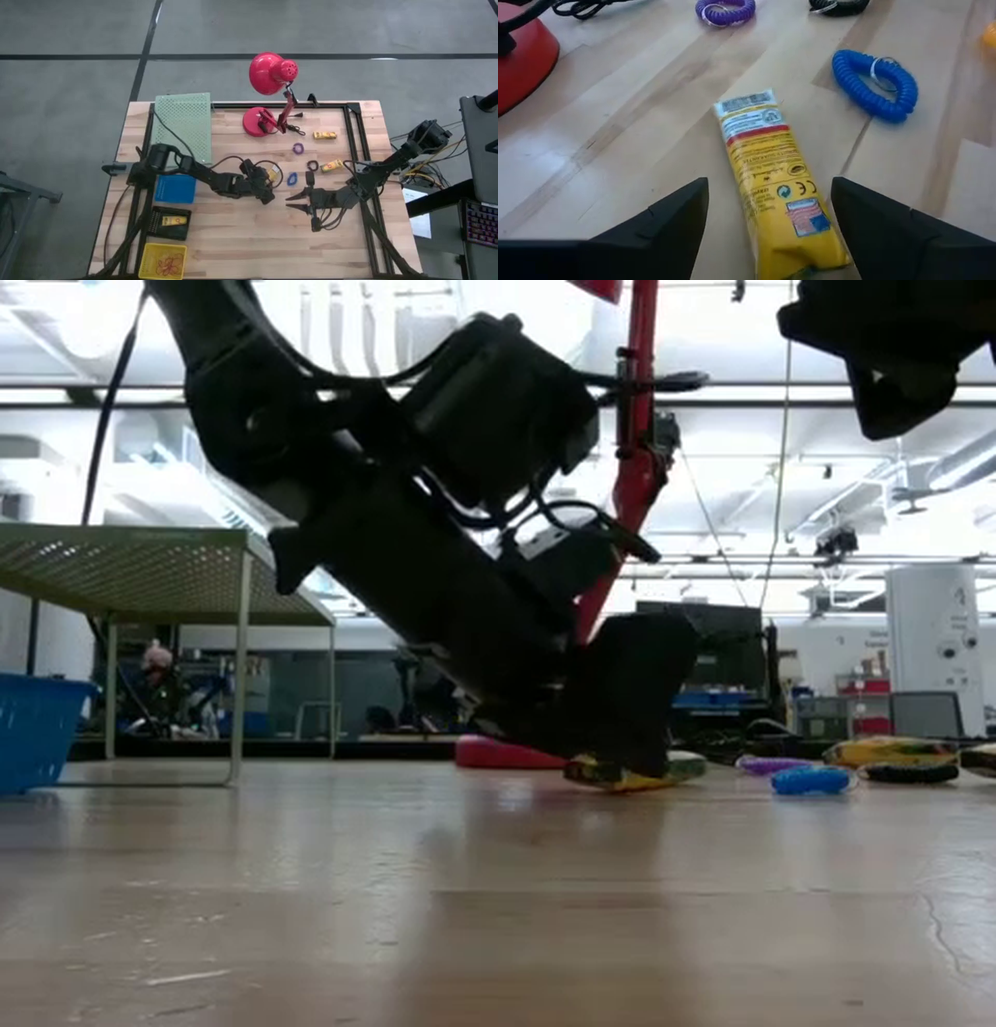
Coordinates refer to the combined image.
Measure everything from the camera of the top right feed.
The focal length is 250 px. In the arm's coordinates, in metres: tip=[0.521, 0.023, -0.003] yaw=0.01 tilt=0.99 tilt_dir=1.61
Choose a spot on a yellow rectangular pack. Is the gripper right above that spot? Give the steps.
Yellow rectangular pack: at (774, 194)
Where the gripper would land: (772, 186)
Offset right in the picture ≈ 0.001 m
Offset up in the picture ≈ -0.007 m
Picture right, in the arm's axes = (cos(yaw), sin(yaw)) = (cos(0.01), sin(0.01)) = (1.000, 0.010)
Picture up, in the arm's axes = (-sin(yaw), cos(yaw)) = (-0.010, 1.000)
Move = offset right * picture right + offset up * picture up = 0.001 * (1.000, 0.010) + (-0.007) * (-0.010, 1.000) = (0.001, -0.007) m
New position = tip + move = (0.521, 0.023) + (0.001, -0.007) = (0.522, 0.016) m
Length of the move = sqrt(0.001^2 + (-0.007)^2) = 0.007 m
Lined up (within 0.02 m)? 0.007 < 0.02, so yes
